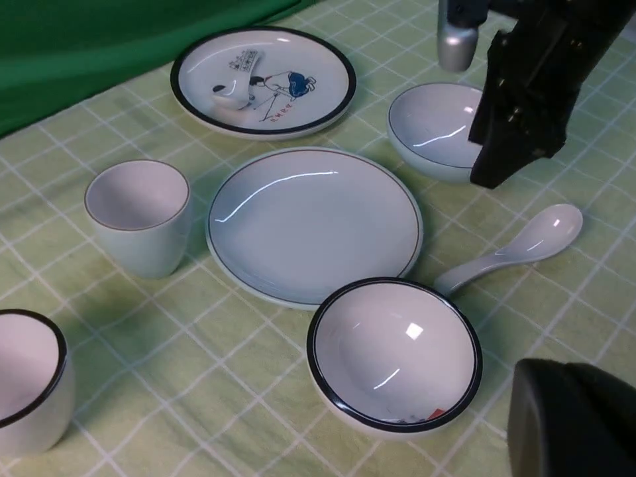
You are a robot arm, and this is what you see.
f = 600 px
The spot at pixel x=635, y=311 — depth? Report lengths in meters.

0.475 m

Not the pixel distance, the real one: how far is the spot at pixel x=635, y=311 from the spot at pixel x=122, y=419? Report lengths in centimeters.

39.6 cm

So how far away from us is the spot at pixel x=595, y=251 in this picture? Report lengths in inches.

20.3 in

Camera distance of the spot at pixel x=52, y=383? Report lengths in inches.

13.0 in

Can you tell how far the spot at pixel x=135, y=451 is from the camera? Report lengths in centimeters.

38.4 cm

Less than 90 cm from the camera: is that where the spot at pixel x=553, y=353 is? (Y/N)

Y

